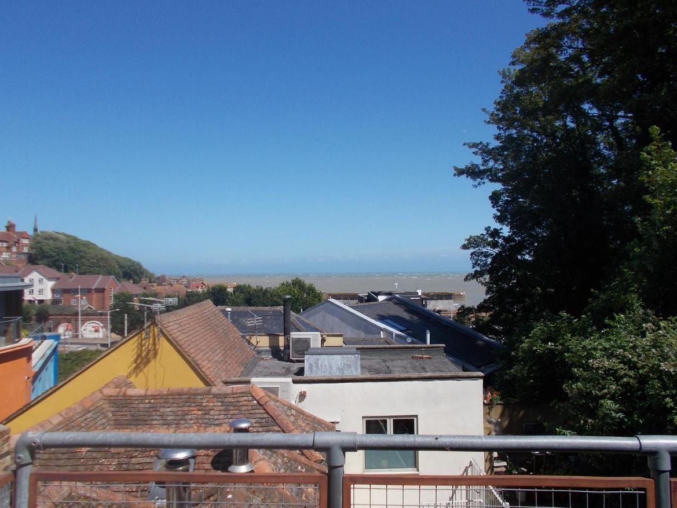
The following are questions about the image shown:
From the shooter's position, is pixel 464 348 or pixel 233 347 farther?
pixel 464 348

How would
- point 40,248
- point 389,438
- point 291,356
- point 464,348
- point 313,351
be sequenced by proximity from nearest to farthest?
point 389,438 → point 313,351 → point 291,356 → point 464,348 → point 40,248

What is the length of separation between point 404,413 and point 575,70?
44.9 ft

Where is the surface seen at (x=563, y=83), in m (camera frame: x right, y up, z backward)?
(7.84, 5.94, -15.94)

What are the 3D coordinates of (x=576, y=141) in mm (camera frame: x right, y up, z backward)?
(8793, 4143, -16926)

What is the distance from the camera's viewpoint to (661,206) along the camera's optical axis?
9.32 metres

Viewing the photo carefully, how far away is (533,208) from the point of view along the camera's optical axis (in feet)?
56.4

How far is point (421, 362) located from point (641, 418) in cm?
570

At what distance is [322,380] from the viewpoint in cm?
1036

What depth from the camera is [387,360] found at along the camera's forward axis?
13308 millimetres

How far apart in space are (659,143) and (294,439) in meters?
12.0

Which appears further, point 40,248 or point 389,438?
point 40,248

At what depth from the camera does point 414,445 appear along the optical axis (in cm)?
206

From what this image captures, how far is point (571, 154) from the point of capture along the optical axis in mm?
16584

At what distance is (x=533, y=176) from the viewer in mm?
16920

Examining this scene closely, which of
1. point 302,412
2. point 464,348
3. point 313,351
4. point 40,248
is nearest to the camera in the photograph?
point 302,412

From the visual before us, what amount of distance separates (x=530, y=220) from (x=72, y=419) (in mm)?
16252

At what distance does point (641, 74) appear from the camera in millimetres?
13177

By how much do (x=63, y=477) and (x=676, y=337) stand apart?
366 inches

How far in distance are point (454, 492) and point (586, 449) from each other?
7.06 feet

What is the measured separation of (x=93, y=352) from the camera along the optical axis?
3293 centimetres

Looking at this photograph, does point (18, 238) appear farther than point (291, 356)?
Yes

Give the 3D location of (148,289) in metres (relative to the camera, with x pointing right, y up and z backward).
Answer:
(-24.43, -4.64, -59.36)
